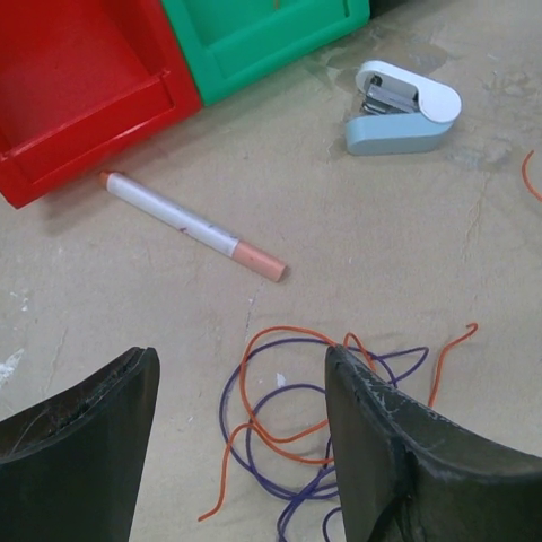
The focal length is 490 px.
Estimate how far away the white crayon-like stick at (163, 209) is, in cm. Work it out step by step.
True size ≈ 12.3 cm
Edge pixels: (100, 175), (282, 274)
Size in the image = sqrt((282 - 100)^2 + (274 - 175)^2) = 207 px
Depth = focal length * true size / size in the image = 490 * 12.3 / 207 = 29.1 cm
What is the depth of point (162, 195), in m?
0.29
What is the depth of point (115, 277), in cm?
28.2
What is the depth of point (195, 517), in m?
0.25
